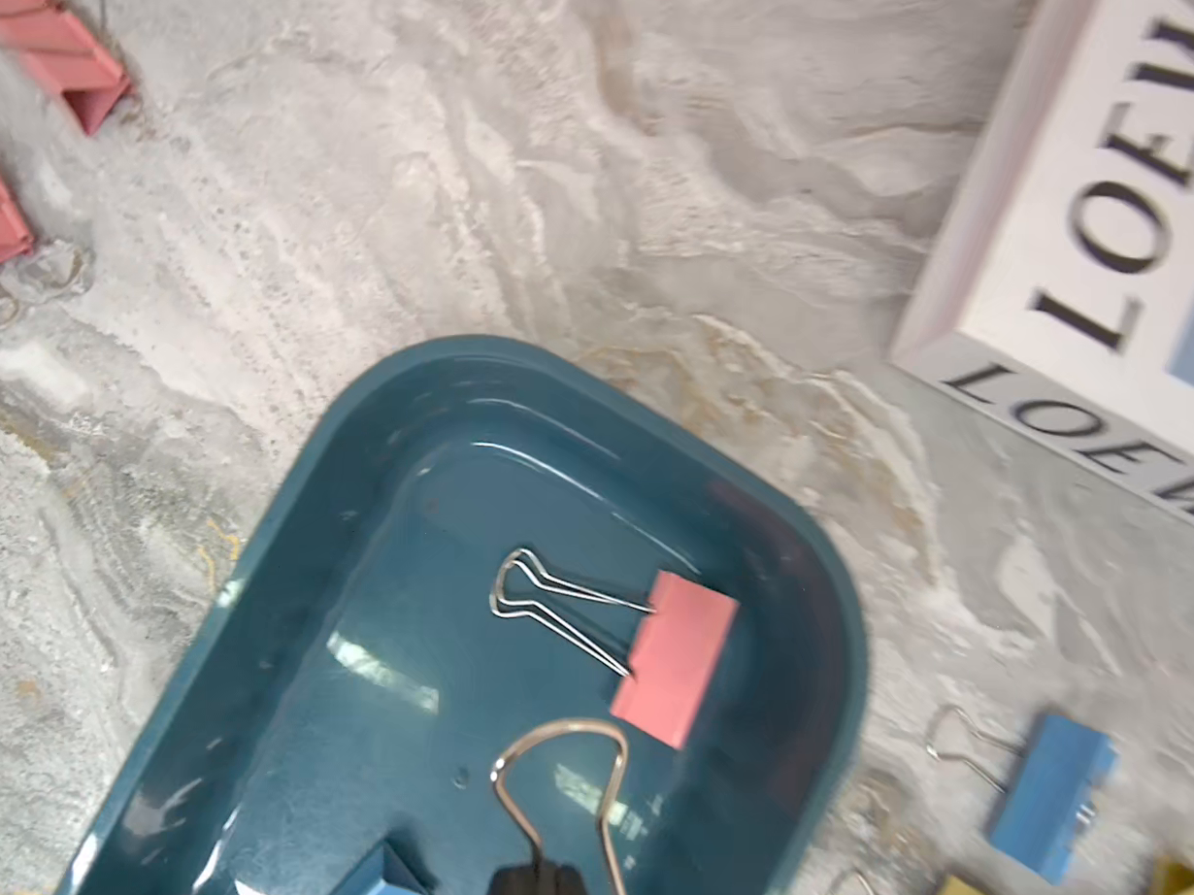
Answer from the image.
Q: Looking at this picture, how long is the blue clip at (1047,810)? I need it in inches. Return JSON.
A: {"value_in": 2.0}
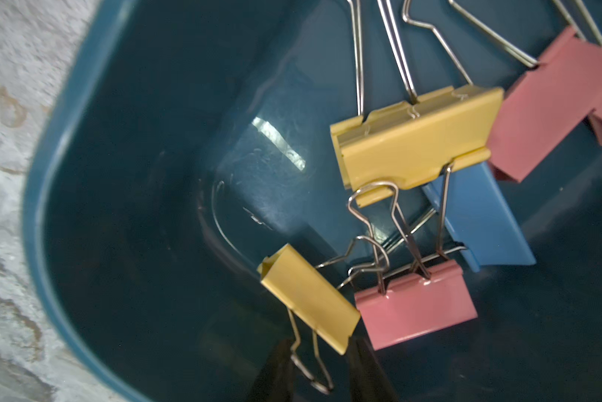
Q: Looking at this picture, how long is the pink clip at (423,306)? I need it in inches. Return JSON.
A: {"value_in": 2.0}
